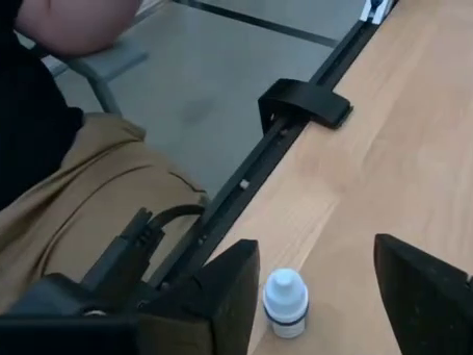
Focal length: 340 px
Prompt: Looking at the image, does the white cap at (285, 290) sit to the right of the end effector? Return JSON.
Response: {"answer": false}

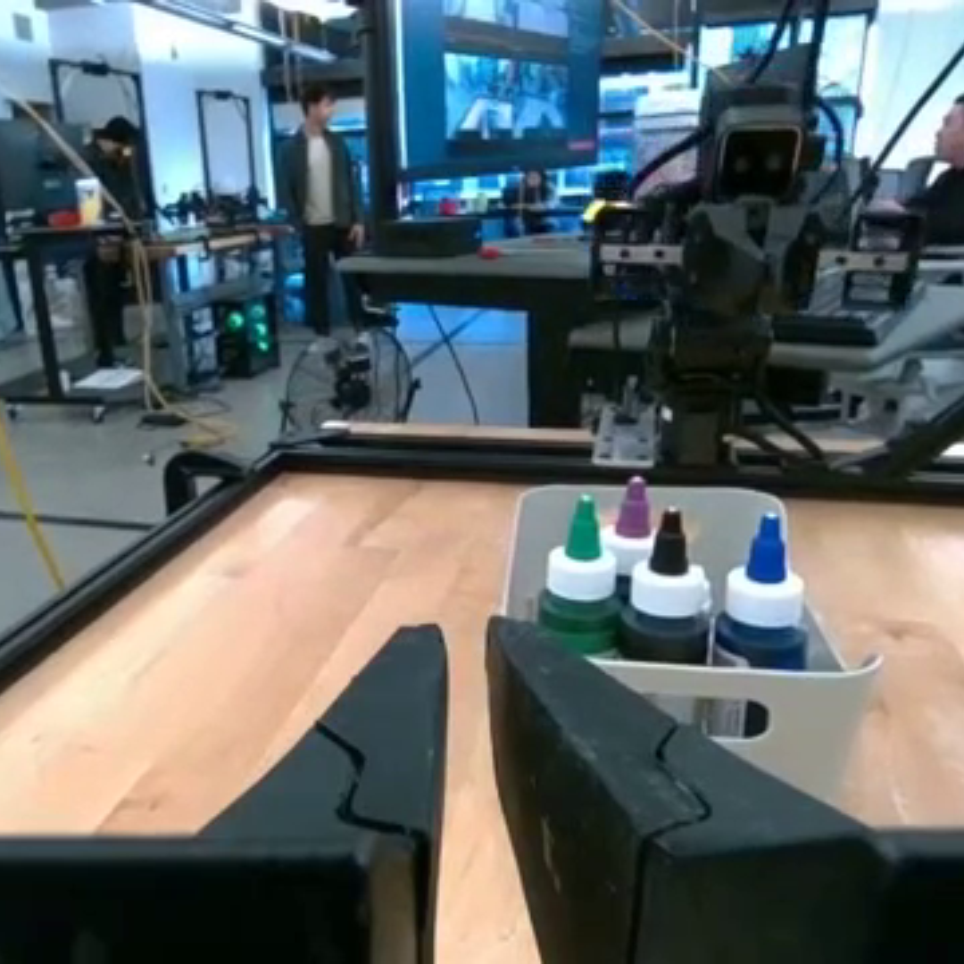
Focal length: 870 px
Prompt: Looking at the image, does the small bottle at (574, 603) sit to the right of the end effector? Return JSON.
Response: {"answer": true}

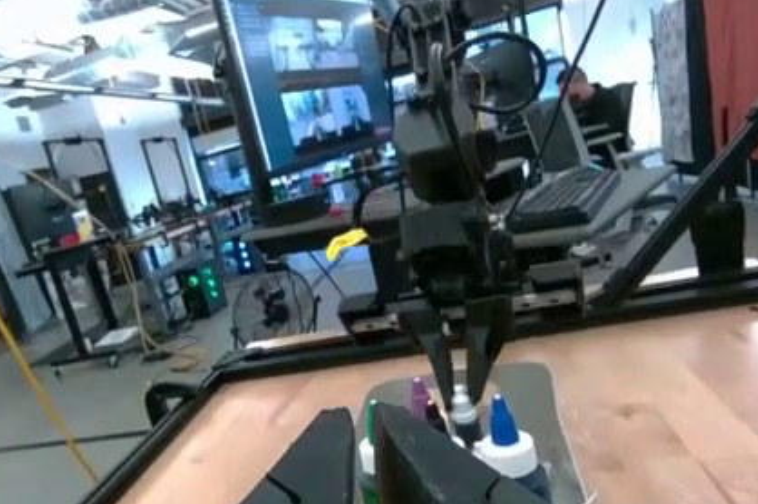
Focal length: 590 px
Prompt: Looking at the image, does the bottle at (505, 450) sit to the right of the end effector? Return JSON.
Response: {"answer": true}

